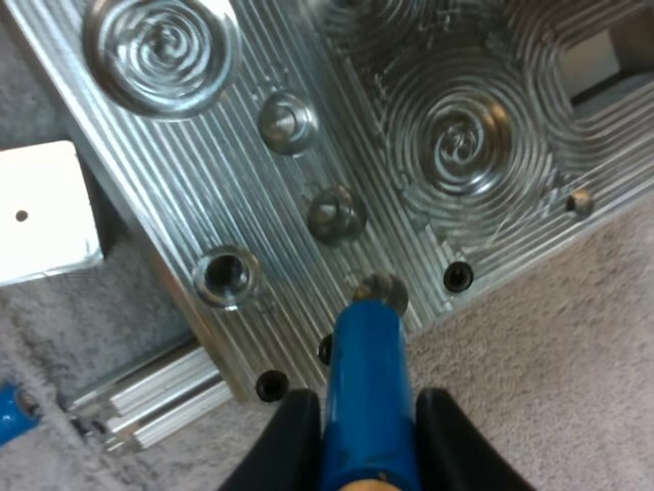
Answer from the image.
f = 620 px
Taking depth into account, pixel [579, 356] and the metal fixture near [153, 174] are 8 in apart.
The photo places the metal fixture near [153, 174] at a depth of 7 in.
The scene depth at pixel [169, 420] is 9 in.
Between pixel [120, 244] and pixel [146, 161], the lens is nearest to pixel [146, 161].
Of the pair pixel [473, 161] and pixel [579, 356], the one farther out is pixel [579, 356].
